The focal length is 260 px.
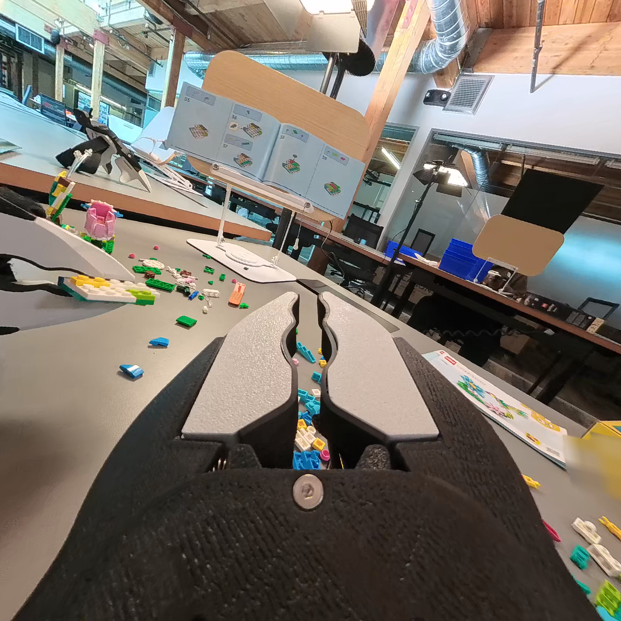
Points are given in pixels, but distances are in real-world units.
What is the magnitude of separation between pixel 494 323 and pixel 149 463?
1765mm

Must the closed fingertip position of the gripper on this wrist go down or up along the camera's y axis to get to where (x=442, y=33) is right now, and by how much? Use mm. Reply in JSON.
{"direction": "up", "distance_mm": 2436}

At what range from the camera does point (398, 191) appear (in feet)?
12.670

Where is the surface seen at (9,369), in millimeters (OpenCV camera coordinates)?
(-196, 39, 170)

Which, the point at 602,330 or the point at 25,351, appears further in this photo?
the point at 602,330

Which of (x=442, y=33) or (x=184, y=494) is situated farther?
(x=442, y=33)

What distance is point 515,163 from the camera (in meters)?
3.232

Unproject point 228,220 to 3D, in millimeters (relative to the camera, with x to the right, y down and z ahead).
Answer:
(-233, -256, 743)

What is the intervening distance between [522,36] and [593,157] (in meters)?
1.550

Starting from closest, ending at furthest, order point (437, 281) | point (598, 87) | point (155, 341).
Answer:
point (155, 341) < point (437, 281) < point (598, 87)

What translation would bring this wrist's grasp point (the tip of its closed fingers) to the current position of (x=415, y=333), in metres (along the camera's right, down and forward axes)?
(0.243, 0.063, 0.458)

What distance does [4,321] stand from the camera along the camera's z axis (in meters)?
0.144

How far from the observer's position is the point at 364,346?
8.9 centimetres

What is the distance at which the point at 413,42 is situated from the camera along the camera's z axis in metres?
2.461

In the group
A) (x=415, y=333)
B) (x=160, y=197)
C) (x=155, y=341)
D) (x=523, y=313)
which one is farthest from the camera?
(x=523, y=313)

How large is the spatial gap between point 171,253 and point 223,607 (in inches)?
20.58

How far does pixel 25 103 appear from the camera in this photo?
15.861 ft

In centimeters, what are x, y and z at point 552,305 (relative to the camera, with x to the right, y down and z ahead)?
(121.7, -2.4, 131.1)

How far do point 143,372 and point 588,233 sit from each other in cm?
408.1

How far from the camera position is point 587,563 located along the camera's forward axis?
0.200m

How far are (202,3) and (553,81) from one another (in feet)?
17.187

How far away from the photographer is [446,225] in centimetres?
355.3

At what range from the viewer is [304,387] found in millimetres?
268

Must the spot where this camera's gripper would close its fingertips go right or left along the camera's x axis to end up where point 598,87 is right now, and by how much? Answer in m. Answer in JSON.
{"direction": "right", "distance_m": 2.890}

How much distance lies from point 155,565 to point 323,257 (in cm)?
321.6

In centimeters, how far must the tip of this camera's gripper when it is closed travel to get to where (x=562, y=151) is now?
419.5
